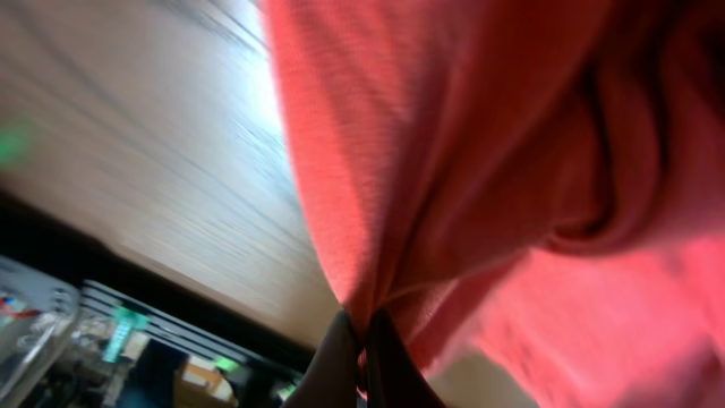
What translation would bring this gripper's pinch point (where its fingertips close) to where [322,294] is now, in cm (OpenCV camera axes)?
(-2.4, 2.5, 14.6)

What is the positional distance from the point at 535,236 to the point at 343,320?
0.340ft

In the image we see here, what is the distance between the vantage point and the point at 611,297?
0.609 ft

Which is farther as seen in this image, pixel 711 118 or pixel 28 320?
pixel 28 320

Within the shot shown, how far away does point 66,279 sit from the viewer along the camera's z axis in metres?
0.238

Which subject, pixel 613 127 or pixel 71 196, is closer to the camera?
pixel 613 127

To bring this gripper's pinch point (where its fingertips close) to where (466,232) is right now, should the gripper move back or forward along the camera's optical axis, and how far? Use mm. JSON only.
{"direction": "forward", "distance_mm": 42}

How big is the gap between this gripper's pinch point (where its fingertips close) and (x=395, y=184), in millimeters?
55

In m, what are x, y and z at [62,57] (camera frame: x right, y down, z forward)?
(-0.122, -0.060, 0.149)

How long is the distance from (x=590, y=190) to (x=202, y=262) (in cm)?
22.1

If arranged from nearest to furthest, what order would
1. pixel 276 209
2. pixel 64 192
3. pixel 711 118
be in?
pixel 711 118
pixel 276 209
pixel 64 192

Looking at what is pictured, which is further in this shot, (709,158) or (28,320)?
(28,320)

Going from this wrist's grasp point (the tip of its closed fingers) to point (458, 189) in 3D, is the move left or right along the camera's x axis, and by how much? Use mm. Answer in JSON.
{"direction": "right", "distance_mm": 36}

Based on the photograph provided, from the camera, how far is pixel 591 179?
0.141 metres

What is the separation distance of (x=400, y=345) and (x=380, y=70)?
0.296 feet

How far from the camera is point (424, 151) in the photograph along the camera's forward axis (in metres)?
0.131

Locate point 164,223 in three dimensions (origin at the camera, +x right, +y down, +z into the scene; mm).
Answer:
(-116, 13, 218)

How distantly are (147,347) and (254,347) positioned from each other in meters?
0.092

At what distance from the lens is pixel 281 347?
0.989ft

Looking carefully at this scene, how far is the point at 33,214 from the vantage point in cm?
23.7

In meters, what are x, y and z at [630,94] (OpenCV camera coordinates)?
(0.092, -0.036, 0.123)

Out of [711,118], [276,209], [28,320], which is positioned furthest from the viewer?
[28,320]

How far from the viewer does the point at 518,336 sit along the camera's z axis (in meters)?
0.229

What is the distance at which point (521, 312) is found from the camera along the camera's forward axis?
20.8cm

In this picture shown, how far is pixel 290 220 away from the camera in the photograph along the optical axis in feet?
0.640

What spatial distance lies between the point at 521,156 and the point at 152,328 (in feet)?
0.929

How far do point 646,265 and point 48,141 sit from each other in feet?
0.973
